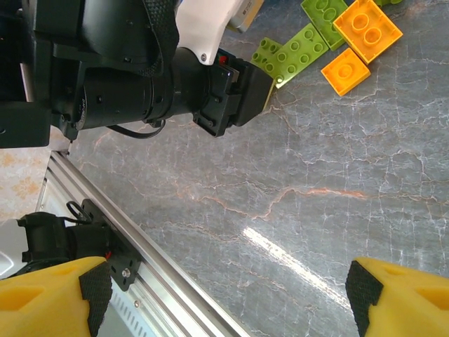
Which way — right or left — should the gripper move to line up with the orange lego at pixel (367, 29)?
right
Which way should the gripper move sideways to get away from the long green lego at pixel (306, 45), left or right?
left
Is 9 centimetres forward too short, in the sense that the gripper's fingertips would stop short of the orange lego at pixel (367, 29)? Answer yes or no.
Yes.
